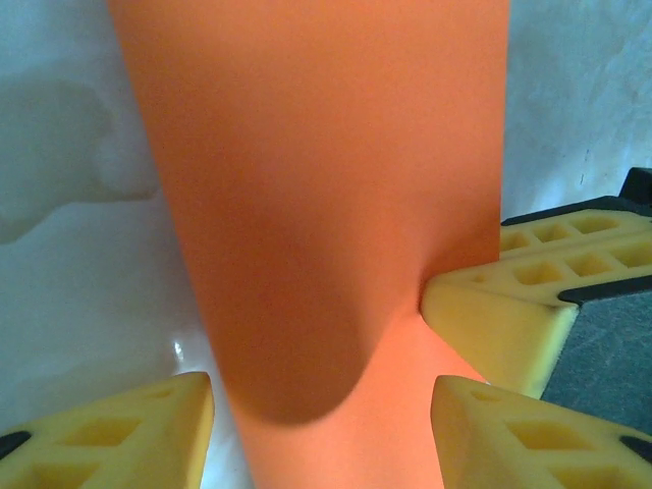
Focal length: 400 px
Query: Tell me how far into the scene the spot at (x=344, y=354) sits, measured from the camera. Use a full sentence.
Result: Judging by eye, the spot at (x=344, y=354) is 116 mm from the camera.
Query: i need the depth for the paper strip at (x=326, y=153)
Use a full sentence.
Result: Seen from the camera, the paper strip at (x=326, y=153) lies at a depth of 99 mm.
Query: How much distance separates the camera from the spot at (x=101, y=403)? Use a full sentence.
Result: The spot at (x=101, y=403) appears at a camera distance of 75 mm.
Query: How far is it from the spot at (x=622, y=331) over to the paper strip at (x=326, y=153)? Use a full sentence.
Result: distance from the spot at (x=622, y=331) to the paper strip at (x=326, y=153) is roughly 79 mm
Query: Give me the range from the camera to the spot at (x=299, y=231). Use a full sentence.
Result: From the viewpoint of this photo, the spot at (x=299, y=231) is 102 mm away.
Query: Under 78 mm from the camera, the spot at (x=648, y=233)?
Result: nope
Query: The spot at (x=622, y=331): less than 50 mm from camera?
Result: nope
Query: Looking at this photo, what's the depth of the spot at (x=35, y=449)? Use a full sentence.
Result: The spot at (x=35, y=449) appears at a camera distance of 61 mm.
